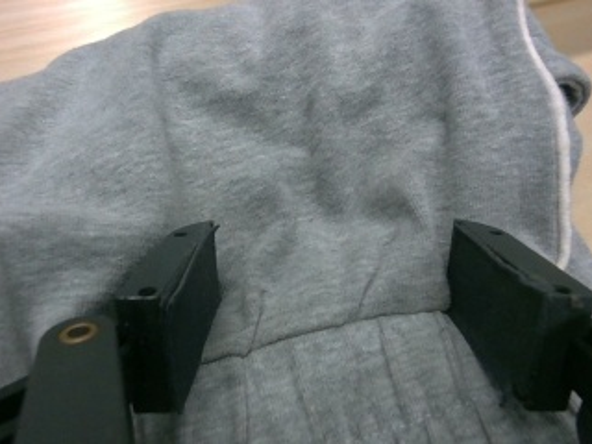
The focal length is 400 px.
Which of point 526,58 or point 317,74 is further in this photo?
point 317,74

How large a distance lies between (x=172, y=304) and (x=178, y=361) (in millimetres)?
11

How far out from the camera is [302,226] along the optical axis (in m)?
0.113

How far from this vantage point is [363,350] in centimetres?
9.1

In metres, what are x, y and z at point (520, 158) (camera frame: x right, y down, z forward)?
(0.060, -0.017, 0.106)

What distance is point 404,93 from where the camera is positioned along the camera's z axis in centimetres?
13.2

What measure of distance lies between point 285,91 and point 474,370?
10.1cm

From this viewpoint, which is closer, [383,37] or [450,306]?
[450,306]

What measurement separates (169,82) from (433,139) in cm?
8.9

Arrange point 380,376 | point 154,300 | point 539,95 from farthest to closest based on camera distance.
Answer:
point 539,95 > point 380,376 > point 154,300

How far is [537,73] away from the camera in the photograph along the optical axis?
0.369ft

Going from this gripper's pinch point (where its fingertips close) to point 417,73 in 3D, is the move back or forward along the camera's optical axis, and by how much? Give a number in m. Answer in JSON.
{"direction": "forward", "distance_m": 0.020}

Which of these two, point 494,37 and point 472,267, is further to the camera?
point 494,37

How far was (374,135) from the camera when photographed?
0.126 metres

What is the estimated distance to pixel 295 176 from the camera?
0.122 m

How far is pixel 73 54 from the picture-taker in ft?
0.513

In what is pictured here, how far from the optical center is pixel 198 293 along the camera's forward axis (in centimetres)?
8.3

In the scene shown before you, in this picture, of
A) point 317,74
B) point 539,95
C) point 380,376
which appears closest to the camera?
point 380,376

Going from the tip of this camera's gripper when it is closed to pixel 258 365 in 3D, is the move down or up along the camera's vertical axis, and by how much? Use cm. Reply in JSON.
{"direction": "down", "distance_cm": 2.5}

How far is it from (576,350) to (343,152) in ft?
0.261

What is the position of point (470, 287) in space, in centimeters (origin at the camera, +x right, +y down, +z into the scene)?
(3.9, 1.5, 8.9)

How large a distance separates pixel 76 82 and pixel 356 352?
133mm

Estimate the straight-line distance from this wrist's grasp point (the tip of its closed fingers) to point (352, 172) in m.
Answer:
0.025

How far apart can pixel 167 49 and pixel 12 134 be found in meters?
0.059

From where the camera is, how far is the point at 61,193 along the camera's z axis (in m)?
0.102

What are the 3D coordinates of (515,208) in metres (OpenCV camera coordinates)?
(0.057, -0.004, 0.104)

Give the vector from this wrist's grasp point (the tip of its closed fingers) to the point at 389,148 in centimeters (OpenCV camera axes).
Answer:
(1.7, -3.0, 1.0)
